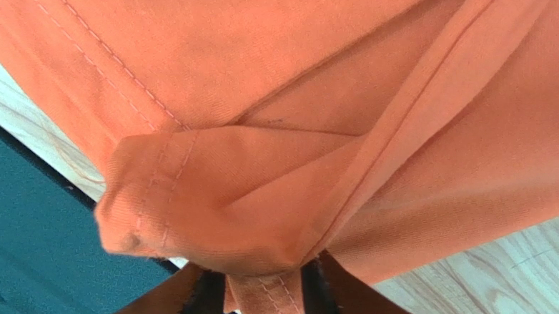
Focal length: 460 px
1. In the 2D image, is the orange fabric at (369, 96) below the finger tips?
no
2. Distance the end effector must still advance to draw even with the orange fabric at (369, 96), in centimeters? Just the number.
1.5
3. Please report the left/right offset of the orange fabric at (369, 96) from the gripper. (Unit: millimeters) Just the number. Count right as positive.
+28
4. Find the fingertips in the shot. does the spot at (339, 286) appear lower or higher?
lower
